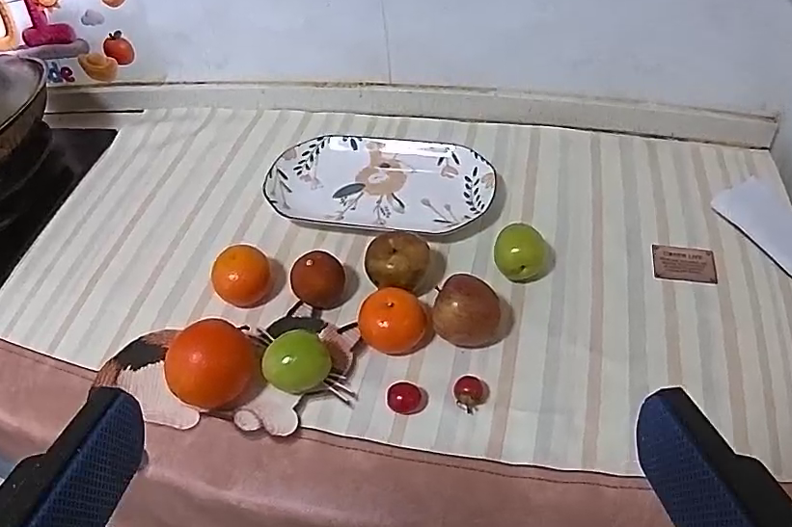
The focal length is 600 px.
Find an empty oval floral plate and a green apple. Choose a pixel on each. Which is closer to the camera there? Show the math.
Empty oval floral plate: at (383, 184), depth ≈ 73.3 cm
Green apple: at (296, 361), depth ≈ 52.0 cm
Compare the depths: 52.0 < 73.3
Closer: green apple
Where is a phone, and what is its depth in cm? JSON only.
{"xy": [775, 231], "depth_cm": 60.7}
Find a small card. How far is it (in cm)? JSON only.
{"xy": [683, 262], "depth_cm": 60.7}
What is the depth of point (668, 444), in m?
0.095
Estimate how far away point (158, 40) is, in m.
0.856
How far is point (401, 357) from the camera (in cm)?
56.1
